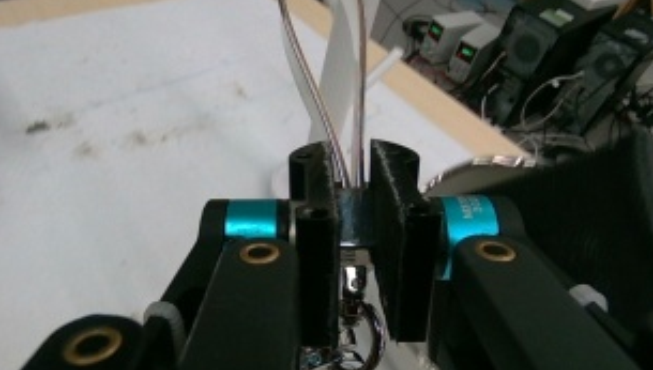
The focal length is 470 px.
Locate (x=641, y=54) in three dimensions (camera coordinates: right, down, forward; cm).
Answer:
(95.1, -39.4, 145.1)

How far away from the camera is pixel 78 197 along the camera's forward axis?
0.962ft

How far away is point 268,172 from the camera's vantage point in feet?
1.11

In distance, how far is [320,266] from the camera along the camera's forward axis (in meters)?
0.09

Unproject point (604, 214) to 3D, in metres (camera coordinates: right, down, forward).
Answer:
(0.106, 0.012, 0.180)

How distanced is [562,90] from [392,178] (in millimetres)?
1718

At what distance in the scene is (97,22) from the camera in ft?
1.43

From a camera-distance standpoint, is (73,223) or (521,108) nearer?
(73,223)

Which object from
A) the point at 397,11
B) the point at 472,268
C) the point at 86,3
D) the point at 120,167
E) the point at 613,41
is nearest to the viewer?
the point at 472,268

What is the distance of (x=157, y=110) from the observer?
0.36 meters

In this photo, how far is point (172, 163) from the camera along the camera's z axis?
328 mm

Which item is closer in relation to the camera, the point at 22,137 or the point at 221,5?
the point at 22,137

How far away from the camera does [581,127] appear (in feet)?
5.33

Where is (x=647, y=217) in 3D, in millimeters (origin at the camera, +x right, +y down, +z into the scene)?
(115, 12, 169)

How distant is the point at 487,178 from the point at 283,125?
7.50 inches

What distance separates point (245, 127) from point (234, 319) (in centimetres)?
31.8

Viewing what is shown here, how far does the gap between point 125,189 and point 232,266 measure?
0.860ft

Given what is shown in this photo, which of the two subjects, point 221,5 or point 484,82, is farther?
point 484,82

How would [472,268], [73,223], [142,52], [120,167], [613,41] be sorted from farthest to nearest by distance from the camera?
1. [613,41]
2. [142,52]
3. [120,167]
4. [73,223]
5. [472,268]

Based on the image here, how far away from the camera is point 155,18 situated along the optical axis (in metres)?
0.46

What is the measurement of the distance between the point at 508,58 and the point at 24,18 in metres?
1.39

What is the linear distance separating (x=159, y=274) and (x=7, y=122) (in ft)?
0.58

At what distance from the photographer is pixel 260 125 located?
0.37 metres
